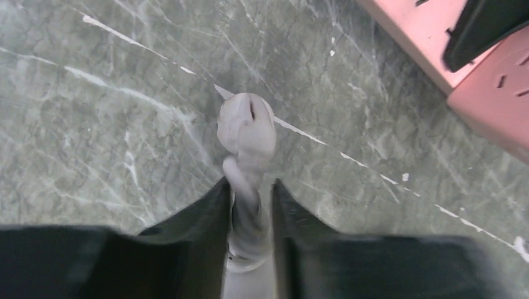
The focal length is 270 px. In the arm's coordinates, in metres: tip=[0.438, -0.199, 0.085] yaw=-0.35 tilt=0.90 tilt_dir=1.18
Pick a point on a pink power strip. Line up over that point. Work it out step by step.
Pink power strip: at (485, 88)
Spot straight below the gripper: (252, 182)
Error right in the image ≈ 0.129 m
Error up in the image ≈ 0.055 m
Image right, in the arm's axes = (cos(yaw), sin(yaw)) = (cos(-0.35), sin(-0.35)) = (0.939, -0.343)
Image up, in the arm's axes = (-sin(yaw), cos(yaw)) = (0.343, 0.939)
Move = error right * image right + error up * image up = 0.129 * (0.939, -0.343) + 0.055 * (0.343, 0.939) = (0.140, 0.007) m
Goal = tip + move = (0.438, -0.199) + (0.140, 0.007) = (0.578, -0.192) m
Length of the move = sqrt(0.140^2 + 0.007^2) = 0.140 m
Lined up before the move (within 0.02 m)? 0.140 >= 0.02, so no
